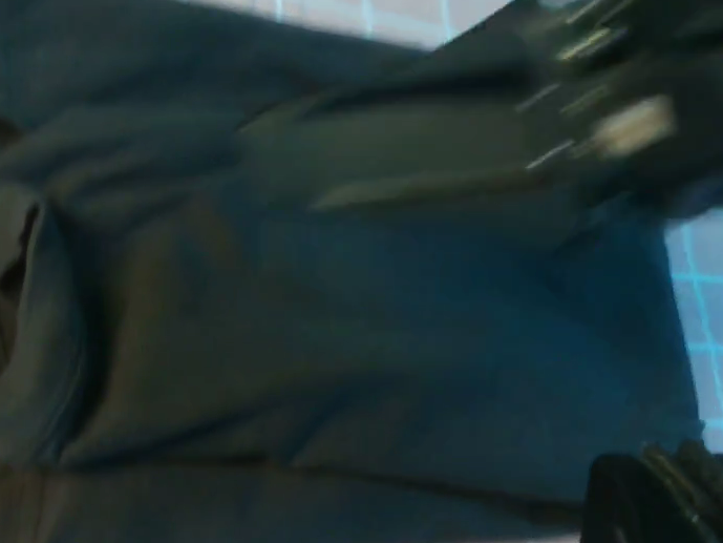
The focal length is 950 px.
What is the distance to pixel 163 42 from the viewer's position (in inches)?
14.85

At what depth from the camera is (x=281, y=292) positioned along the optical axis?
15.01 inches

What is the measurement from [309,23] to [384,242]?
4.43 inches

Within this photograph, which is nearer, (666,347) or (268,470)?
(268,470)

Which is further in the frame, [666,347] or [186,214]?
[666,347]

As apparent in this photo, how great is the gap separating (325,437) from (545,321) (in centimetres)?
13.5

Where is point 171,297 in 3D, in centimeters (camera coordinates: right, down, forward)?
(-7.1, 1.0, 35.1)

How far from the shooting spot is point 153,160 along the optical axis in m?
0.362

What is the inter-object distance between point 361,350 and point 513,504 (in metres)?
0.095

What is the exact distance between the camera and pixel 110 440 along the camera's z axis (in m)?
0.320

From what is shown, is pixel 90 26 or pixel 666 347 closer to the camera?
pixel 90 26

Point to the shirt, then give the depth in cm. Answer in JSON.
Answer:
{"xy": [260, 318], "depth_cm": 37.2}

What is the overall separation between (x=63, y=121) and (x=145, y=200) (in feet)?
0.136

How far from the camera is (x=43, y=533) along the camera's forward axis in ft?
0.987

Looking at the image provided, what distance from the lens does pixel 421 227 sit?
42.6cm

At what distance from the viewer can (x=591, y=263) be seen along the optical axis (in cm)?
48.6

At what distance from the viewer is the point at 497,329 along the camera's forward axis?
1.416 ft

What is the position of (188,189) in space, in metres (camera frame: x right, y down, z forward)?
(-0.068, -0.032, 0.367)
